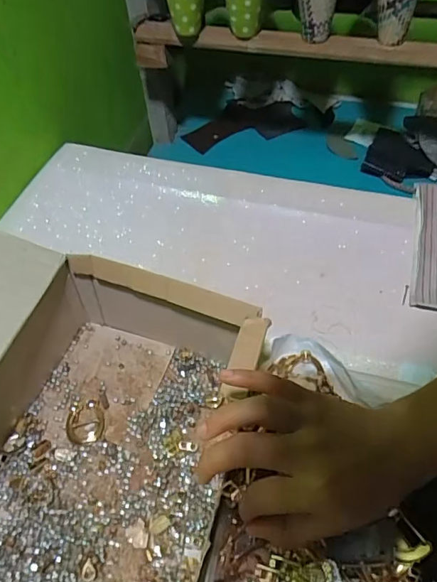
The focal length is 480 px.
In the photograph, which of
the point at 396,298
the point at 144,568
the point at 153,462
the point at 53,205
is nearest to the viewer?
the point at 144,568

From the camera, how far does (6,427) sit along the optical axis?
43.4 cm

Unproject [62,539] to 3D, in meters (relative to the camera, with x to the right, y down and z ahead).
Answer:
(-0.125, 0.199, 0.391)

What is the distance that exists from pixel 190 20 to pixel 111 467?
569 millimetres

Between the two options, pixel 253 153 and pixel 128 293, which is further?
pixel 253 153

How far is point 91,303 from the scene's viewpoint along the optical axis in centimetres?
49.0

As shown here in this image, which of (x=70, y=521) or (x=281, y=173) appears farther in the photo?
(x=281, y=173)

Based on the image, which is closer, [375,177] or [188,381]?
[188,381]

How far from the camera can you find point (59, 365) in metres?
0.490

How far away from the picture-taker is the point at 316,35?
2.026ft

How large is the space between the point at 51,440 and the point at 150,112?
0.632 m

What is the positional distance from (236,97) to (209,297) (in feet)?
2.336

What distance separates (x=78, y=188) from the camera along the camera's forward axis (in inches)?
25.41

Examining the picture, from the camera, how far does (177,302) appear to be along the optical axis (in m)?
0.416

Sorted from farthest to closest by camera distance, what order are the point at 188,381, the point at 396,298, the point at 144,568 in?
the point at 396,298, the point at 188,381, the point at 144,568

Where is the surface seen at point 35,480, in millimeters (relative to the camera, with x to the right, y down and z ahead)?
(-158, 163, 421)

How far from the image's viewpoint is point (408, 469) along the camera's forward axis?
11.19 inches

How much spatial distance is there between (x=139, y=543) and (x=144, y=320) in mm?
196

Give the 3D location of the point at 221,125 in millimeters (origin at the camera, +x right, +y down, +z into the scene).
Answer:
(6, -336, 960)

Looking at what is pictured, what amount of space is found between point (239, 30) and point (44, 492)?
0.608 metres

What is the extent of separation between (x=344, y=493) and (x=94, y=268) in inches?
11.13

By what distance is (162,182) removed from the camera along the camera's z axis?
2.072 ft

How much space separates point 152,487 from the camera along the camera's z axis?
16.28 inches
